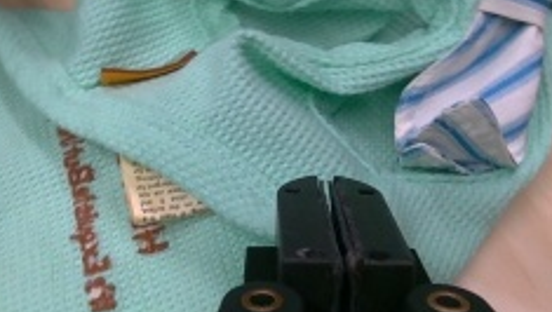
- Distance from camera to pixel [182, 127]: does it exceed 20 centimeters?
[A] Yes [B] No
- B
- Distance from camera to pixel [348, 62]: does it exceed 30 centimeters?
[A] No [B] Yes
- A
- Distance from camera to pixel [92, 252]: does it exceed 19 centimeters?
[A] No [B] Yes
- A
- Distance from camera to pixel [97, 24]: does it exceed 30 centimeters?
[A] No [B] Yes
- A
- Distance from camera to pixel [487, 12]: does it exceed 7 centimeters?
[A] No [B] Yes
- B
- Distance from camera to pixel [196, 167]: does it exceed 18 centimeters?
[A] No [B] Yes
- A
